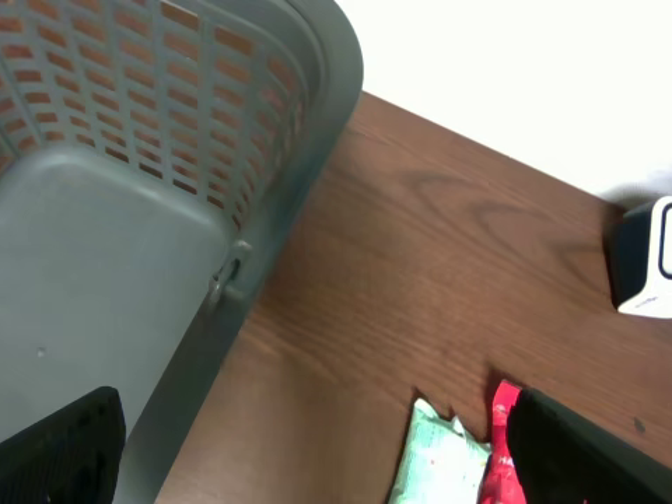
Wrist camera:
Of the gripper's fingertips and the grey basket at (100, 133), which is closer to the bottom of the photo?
The gripper's fingertips are closer to the bottom edge than the grey basket at (100, 133).
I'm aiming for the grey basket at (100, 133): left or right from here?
That's left.
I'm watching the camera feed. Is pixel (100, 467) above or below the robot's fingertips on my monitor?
In the camera image, pixel (100, 467) is below the robot's fingertips.
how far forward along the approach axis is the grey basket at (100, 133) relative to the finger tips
Roughly 36.5 centimetres.
